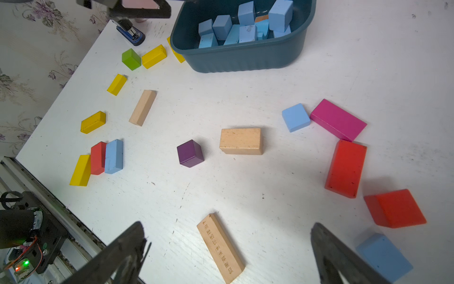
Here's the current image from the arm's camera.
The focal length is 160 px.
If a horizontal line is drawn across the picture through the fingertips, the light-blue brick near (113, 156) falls above it.
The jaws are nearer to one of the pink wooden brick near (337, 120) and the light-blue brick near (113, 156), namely the pink wooden brick.
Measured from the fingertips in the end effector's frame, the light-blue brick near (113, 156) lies 23 cm to the left, 8 cm down and 20 cm forward.
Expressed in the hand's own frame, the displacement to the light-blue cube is 10 cm to the right, 1 cm up and 16 cm forward.
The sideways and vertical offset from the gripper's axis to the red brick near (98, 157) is 27 cm to the left and 9 cm down.
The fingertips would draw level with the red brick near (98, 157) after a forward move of 21 cm.
